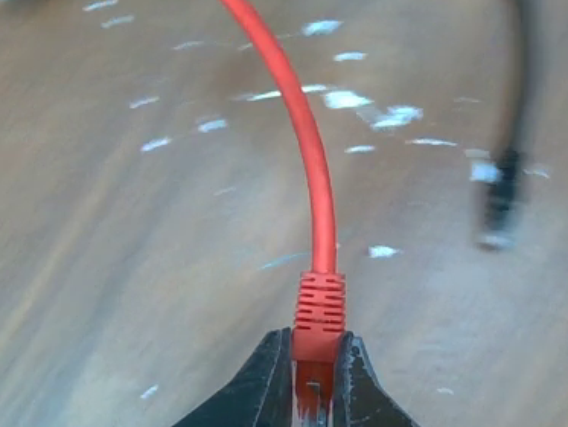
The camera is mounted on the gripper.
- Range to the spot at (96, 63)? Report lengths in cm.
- 27.3 cm
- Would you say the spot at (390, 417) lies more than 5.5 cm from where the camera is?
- yes
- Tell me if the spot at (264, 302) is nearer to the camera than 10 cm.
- no
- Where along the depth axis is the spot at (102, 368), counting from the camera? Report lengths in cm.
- 25.4 cm
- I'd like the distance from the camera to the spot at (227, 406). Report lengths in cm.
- 9.6 cm
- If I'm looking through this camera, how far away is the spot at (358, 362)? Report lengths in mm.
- 119 mm
